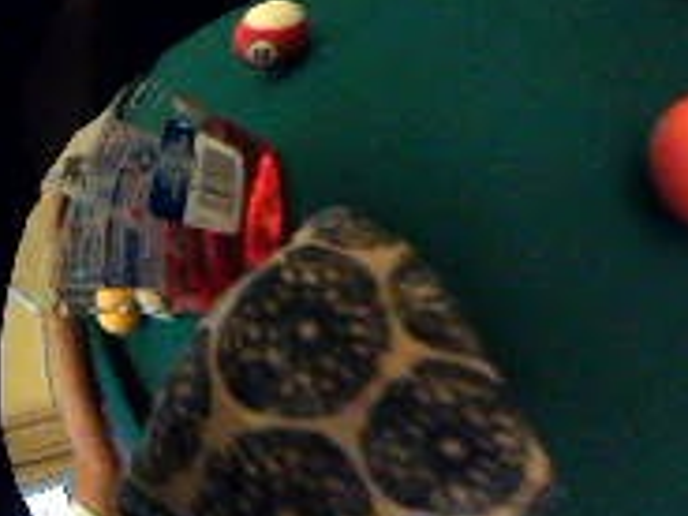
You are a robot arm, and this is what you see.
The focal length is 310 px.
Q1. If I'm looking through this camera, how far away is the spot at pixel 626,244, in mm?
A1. 91 mm.

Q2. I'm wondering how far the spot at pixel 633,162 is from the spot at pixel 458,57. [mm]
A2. 118 mm.

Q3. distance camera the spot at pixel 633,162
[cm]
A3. 9.2 cm.

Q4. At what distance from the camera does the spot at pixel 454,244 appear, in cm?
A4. 13.2 cm.

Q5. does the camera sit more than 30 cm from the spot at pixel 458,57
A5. No.

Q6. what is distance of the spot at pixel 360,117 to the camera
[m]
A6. 0.178 m.

